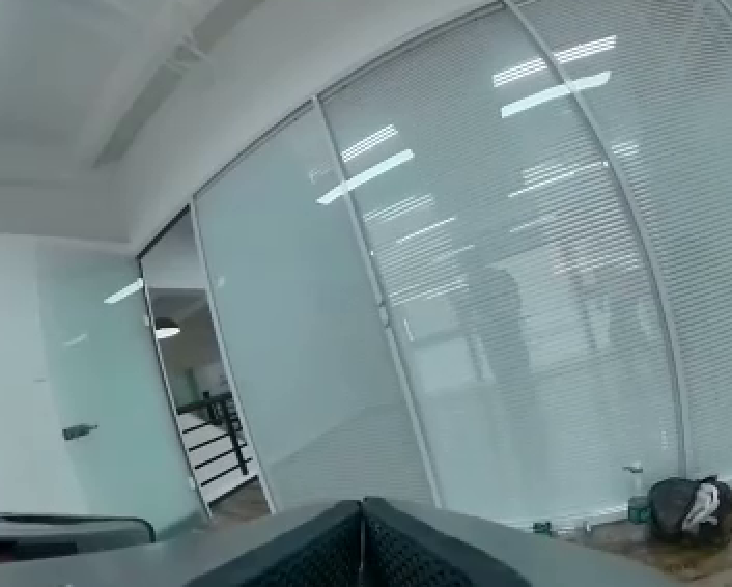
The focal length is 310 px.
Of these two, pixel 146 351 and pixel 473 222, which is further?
pixel 146 351

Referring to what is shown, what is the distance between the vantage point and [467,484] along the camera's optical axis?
1.221m

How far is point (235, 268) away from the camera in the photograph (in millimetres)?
1926

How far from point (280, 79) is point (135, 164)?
191.1 centimetres

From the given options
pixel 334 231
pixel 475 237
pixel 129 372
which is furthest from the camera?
pixel 129 372

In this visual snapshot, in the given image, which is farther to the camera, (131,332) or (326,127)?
(131,332)

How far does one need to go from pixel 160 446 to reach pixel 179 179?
2.166m

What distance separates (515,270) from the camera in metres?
1.228

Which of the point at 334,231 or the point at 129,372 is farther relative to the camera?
the point at 129,372

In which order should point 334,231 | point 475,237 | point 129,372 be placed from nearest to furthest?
1. point 475,237
2. point 334,231
3. point 129,372

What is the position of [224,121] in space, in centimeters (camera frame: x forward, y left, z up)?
(207.2, 99.9, 126.8)

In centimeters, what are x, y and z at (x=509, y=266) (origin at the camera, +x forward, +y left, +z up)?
(124.0, -58.8, 12.3)

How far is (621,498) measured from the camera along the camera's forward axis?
913 millimetres

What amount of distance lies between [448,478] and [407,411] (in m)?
0.374

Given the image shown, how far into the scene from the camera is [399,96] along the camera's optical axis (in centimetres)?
151.5

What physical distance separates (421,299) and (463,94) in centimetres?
100.2

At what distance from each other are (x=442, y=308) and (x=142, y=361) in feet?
8.061

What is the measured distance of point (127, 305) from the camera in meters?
2.354

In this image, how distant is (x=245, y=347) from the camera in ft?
6.076

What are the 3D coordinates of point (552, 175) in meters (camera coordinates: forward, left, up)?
(1.183, -0.766, 0.512)

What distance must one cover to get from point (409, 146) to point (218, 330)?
1.600 metres

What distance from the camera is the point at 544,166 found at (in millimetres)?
1199

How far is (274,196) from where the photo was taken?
1816 millimetres
